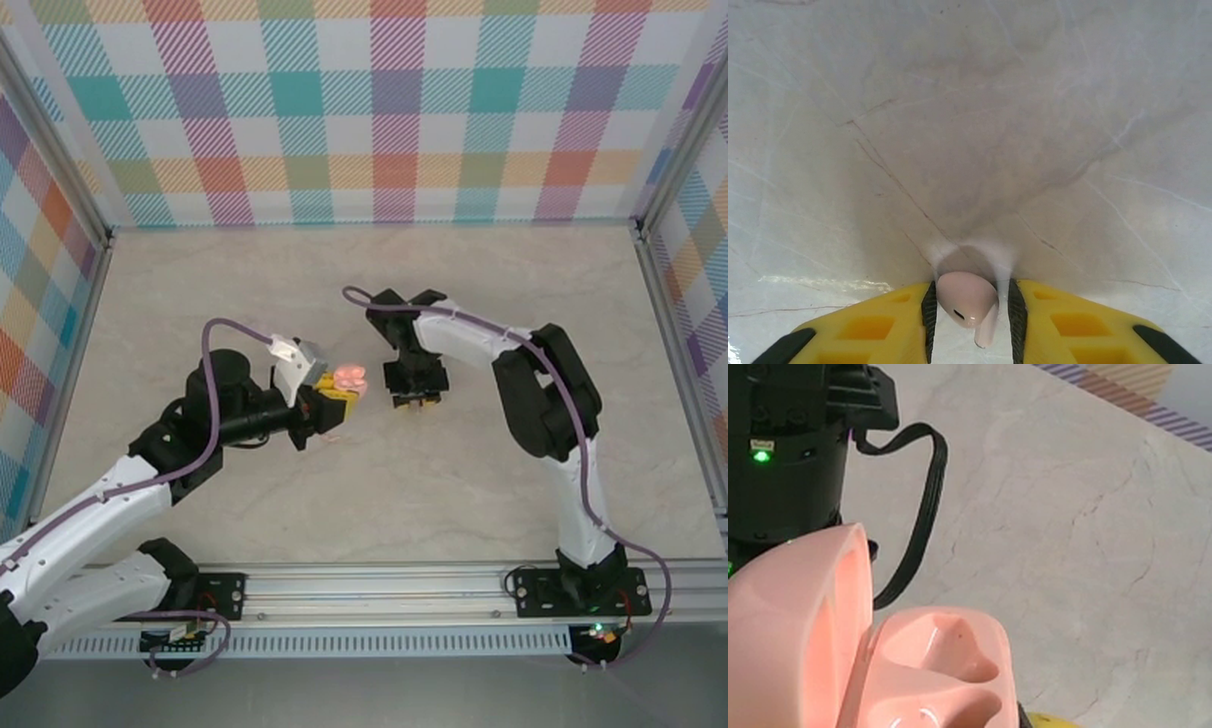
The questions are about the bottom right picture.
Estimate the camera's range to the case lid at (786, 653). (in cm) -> Approximately 6.2cm.
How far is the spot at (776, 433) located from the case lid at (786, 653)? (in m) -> Approximately 0.136m.
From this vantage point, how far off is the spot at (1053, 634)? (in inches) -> Approximately 16.9in.
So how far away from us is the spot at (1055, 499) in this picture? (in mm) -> Approximately 534mm.
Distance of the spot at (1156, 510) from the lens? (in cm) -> Approximately 56.2cm.
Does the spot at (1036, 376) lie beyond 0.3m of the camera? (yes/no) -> Yes.
